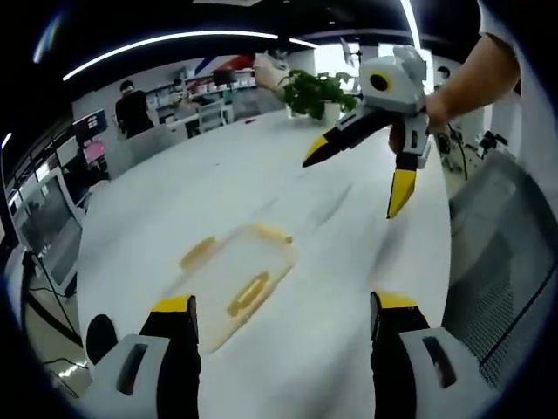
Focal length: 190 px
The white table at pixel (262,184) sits 397 millimetres from the camera.
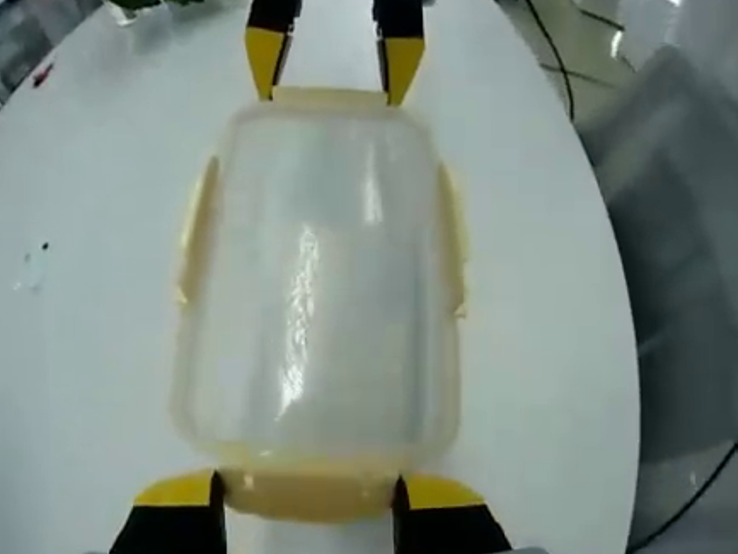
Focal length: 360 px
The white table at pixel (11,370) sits 226 millimetres from the camera.
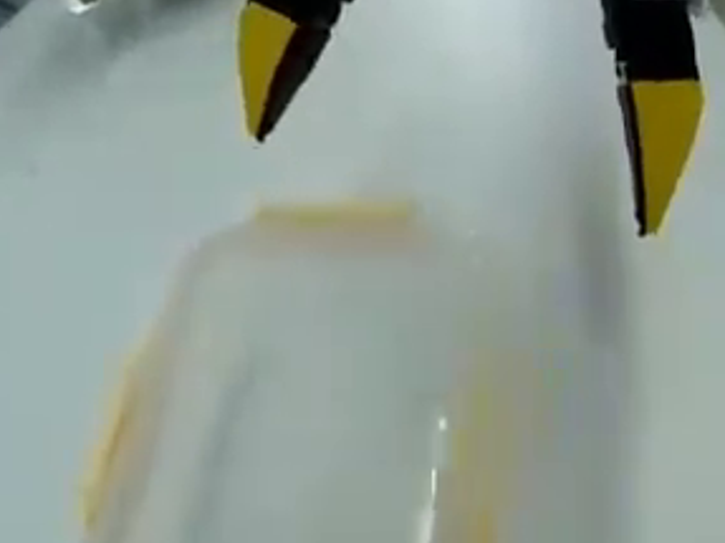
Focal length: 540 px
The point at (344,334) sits 240 millimetres from the camera.
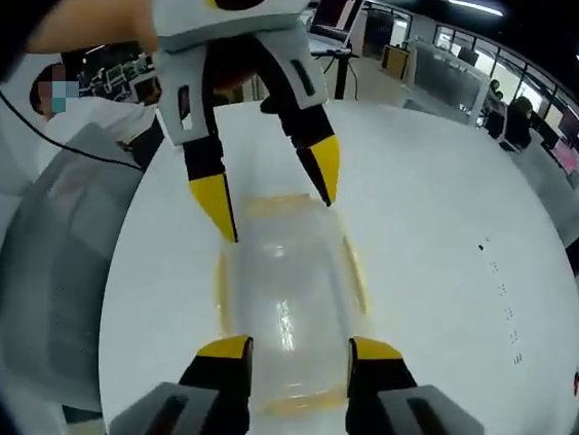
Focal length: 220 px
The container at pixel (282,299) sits 216 millimetres from the camera.
